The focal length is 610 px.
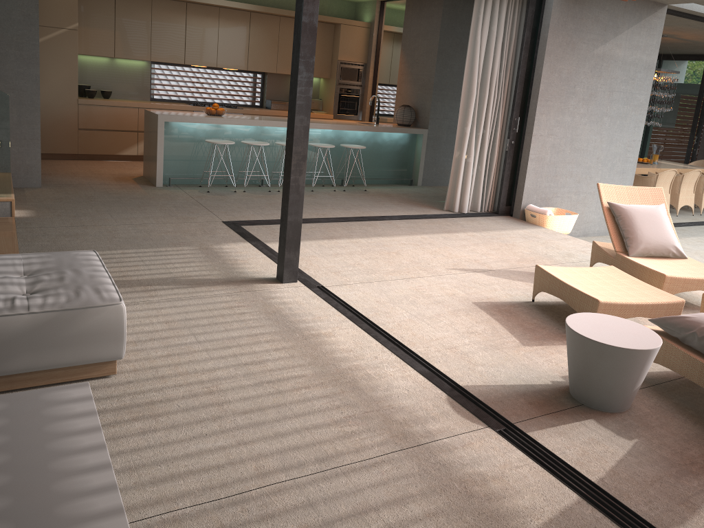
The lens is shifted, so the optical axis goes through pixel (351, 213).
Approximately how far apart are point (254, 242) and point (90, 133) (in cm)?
478

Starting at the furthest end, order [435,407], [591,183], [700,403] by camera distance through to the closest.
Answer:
[591,183]
[700,403]
[435,407]

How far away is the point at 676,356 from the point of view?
3331mm

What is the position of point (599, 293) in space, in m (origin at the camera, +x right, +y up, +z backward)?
(1.70, -0.55, -4.18)

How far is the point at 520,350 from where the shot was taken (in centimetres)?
378

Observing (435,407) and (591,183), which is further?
(591,183)

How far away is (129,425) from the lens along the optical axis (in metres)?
2.59

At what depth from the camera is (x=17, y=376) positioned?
274 centimetres

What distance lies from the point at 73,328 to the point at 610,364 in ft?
8.46

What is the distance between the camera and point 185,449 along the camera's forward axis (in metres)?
2.46

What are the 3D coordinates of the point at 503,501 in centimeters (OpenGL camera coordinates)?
(58, -111, -233)

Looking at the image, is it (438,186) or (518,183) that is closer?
(518,183)

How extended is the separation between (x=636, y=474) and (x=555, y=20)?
6.03 metres

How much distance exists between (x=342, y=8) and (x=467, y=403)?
372 inches

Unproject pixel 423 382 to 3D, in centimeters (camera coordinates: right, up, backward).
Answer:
(38, -90, -321)

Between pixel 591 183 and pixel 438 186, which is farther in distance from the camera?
pixel 438 186

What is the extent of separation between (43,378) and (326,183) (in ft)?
21.0

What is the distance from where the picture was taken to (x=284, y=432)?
2.64 m

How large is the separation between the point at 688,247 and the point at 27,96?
28.6 ft

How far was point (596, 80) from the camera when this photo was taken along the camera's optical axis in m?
7.99

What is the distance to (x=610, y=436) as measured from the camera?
9.51 feet

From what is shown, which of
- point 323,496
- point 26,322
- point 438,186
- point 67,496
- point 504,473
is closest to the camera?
point 67,496

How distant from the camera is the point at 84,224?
5610 mm
